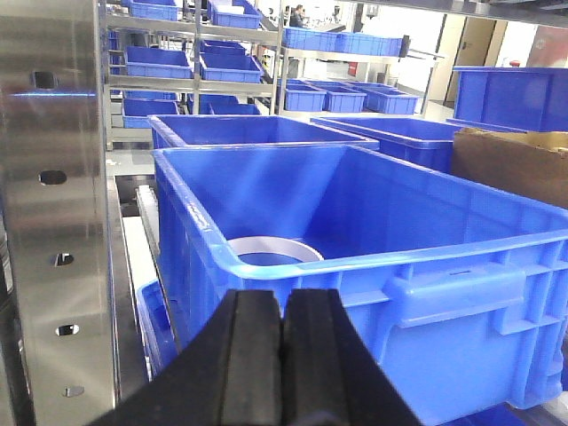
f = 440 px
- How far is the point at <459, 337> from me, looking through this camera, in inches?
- 13.9 in
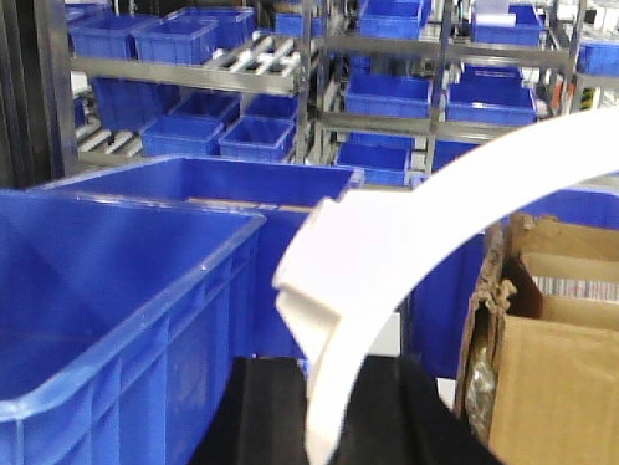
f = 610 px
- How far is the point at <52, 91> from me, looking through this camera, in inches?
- 34.0 in
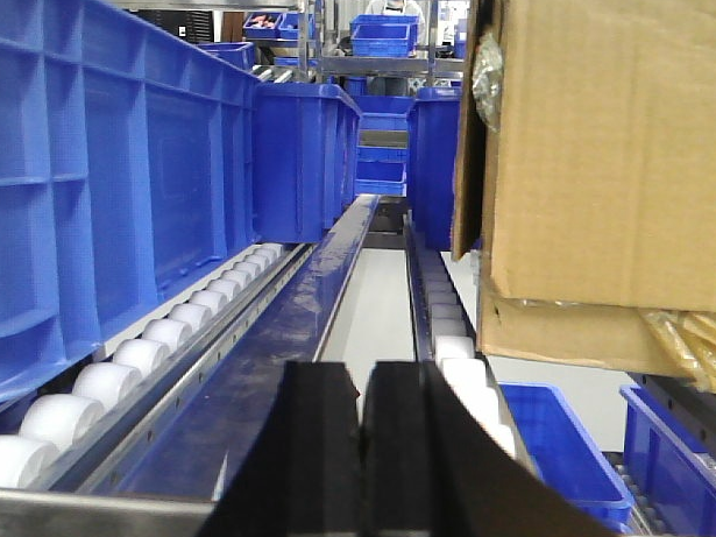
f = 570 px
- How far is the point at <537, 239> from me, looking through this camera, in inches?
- 11.4 in
